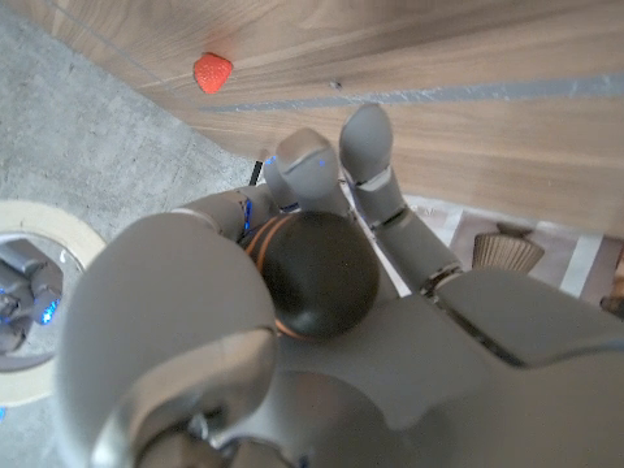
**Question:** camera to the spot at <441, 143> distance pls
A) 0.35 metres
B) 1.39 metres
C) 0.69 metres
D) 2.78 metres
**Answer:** A

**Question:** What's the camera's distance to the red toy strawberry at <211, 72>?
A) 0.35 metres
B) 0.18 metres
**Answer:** A

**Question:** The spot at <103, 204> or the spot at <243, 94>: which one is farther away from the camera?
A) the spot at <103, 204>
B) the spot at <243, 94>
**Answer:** A

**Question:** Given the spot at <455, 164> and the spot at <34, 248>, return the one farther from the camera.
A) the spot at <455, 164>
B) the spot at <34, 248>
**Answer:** A

